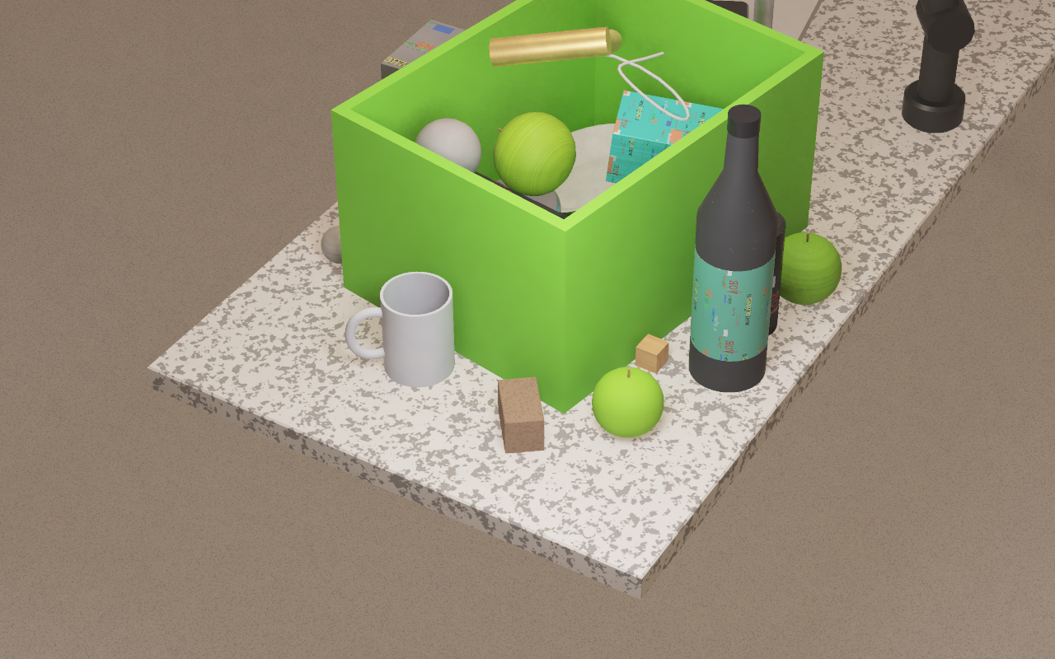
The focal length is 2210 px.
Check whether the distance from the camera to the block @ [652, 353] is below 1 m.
Nope.
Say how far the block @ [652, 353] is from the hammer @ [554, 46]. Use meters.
0.33 m.
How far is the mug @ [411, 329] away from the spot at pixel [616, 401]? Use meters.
0.21 m.
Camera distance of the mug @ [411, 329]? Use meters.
2.12 m.
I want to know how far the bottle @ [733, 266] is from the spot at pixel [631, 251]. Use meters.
0.10 m.
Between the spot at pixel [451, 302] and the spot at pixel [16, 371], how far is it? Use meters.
1.45 m.
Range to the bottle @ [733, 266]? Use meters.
2.06 m.
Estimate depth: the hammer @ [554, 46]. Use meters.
2.03 m.
